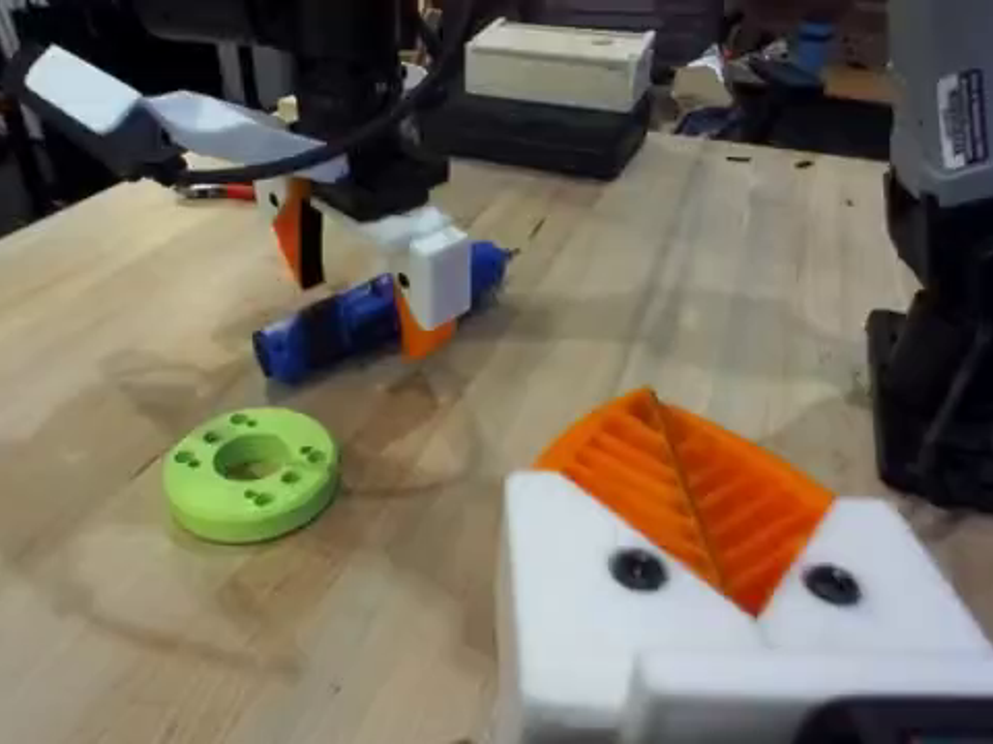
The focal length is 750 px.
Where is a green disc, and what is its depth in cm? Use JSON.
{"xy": [253, 466], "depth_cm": 41.2}
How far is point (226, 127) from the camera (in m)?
0.357
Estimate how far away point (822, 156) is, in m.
0.865
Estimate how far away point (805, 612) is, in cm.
10.9
